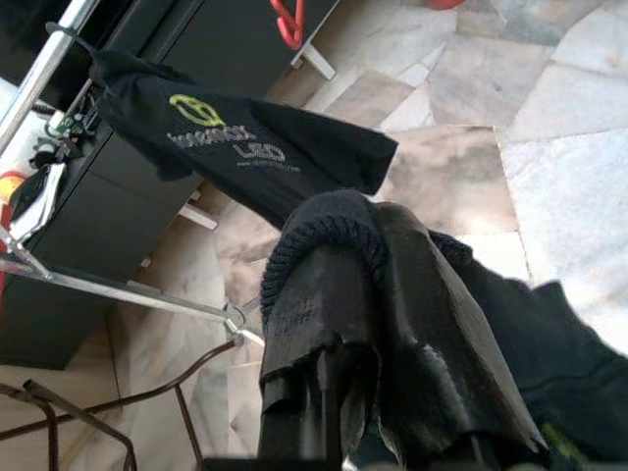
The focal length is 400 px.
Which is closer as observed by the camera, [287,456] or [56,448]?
[287,456]

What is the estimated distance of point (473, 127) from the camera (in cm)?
103.4

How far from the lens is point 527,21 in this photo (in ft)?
3.458

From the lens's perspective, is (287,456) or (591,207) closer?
(287,456)

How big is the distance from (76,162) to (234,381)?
0.836m

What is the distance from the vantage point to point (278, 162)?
1.939ft

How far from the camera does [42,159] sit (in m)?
1.296

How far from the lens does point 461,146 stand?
103.3 cm

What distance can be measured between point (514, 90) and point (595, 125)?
0.218 meters

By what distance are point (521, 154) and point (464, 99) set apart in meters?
0.253

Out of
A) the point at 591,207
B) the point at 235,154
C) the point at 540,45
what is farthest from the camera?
the point at 540,45

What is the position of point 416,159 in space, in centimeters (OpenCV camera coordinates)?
(28.8, -20.0, 111.2)

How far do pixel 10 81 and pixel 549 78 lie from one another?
151.4 cm

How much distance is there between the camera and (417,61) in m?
1.258

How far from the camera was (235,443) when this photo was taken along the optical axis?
1132 millimetres

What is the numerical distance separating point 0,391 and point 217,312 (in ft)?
1.748

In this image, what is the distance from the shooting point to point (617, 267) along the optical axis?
0.738 meters

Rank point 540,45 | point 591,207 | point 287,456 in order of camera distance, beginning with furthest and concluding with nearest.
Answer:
point 540,45
point 591,207
point 287,456

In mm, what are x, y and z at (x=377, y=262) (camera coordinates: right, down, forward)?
(10, 5, 65)

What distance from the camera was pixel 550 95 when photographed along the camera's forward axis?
3.069 ft

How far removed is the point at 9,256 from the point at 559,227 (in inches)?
40.21

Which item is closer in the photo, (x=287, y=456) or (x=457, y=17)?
(x=287, y=456)

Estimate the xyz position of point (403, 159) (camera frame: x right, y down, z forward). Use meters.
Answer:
(0.258, -0.205, 1.140)
